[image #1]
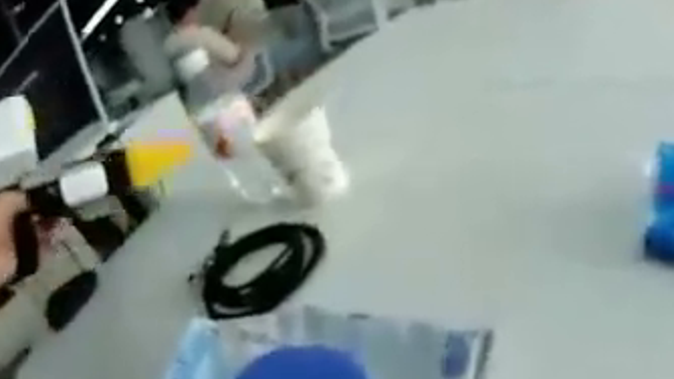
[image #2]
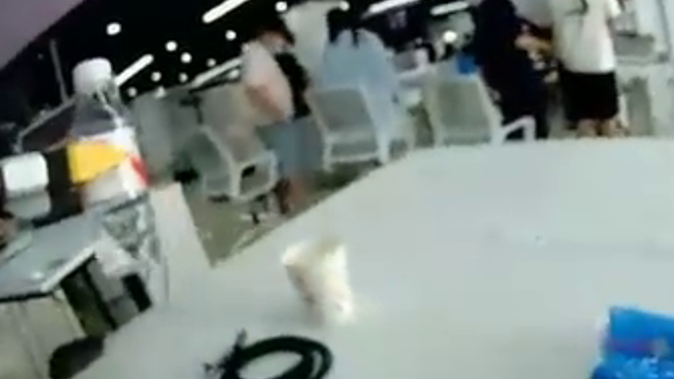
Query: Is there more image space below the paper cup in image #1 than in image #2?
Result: Yes.
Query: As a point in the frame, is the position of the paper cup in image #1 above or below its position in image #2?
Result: Above.
